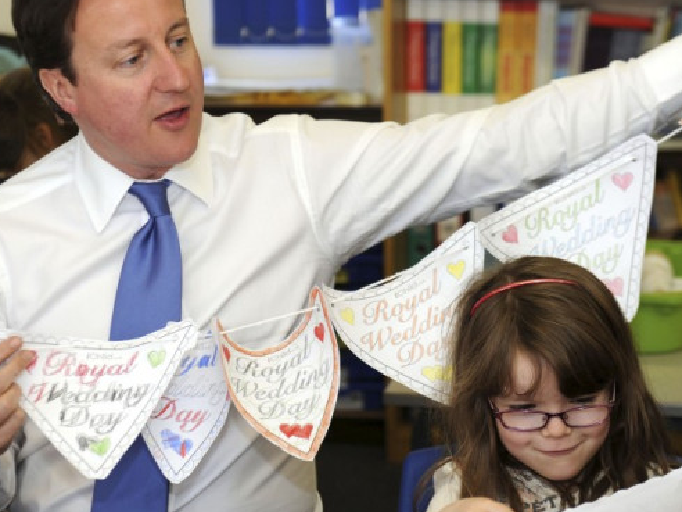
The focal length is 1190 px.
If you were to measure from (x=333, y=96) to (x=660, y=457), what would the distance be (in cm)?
246

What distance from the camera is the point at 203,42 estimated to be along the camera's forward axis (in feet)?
13.9

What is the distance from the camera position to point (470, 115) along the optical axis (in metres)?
1.76

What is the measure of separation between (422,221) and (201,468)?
0.50 metres

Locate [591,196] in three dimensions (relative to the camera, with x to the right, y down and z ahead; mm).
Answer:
(354, -84, 1681)

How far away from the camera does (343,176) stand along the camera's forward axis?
1783 millimetres

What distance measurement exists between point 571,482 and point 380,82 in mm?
2526

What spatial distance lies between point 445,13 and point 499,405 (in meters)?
2.40

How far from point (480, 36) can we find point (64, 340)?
2450 millimetres

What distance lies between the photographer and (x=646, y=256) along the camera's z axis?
8.07 ft

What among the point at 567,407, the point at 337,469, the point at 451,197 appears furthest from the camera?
the point at 337,469

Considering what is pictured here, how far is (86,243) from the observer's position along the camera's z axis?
1710mm

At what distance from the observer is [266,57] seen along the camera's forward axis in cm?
420

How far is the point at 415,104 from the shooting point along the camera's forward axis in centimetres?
378

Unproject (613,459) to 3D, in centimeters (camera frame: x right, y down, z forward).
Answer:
(36, 27, 156)

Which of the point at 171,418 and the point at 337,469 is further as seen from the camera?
the point at 337,469

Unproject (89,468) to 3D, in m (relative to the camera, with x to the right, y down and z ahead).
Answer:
(-0.32, 0.27, 1.53)

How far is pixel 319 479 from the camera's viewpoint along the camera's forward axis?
362 cm

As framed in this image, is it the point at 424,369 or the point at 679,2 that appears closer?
the point at 424,369

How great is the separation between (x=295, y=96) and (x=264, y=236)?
208 centimetres

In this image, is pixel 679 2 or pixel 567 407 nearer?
pixel 567 407

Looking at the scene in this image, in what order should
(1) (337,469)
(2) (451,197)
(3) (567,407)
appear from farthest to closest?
(1) (337,469), (2) (451,197), (3) (567,407)

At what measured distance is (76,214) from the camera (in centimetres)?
172
